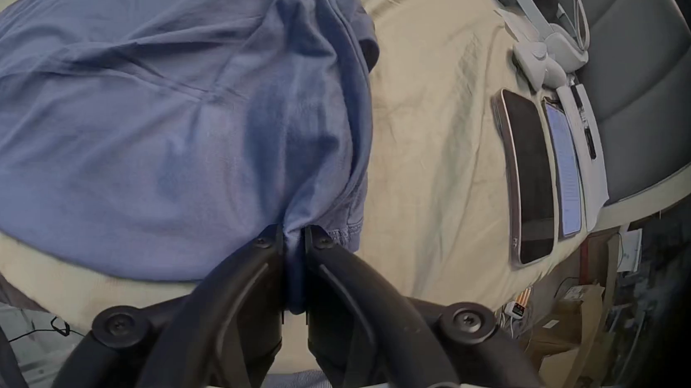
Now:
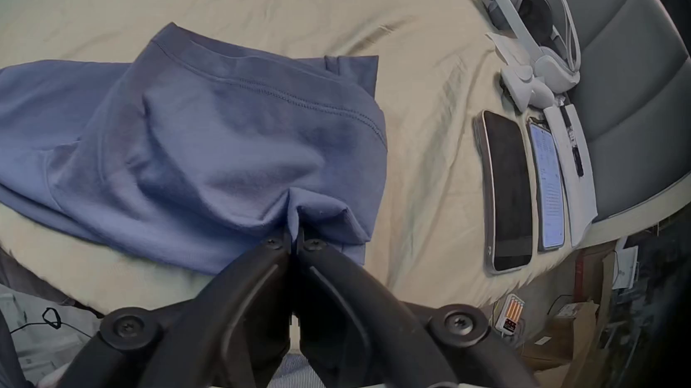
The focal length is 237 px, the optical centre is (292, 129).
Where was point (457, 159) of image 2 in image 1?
[481, 143]
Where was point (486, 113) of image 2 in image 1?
[505, 92]
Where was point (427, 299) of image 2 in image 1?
[455, 301]
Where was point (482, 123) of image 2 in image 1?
[502, 102]
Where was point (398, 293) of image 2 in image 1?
[425, 298]
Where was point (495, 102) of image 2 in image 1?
[510, 80]
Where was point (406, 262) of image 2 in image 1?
[433, 262]
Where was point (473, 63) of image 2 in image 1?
[486, 39]
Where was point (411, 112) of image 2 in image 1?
[430, 91]
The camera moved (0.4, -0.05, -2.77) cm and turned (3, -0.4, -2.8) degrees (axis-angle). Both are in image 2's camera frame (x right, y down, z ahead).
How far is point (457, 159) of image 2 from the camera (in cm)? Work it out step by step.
Match in image 1: (481, 143)
Lens distortion: too large to triangulate
Depth by eye ≈ 17.3 cm
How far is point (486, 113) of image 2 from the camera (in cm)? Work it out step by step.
Match in image 1: (505, 92)
Lens distortion: too large to triangulate
Depth by eye ≈ 19.5 cm
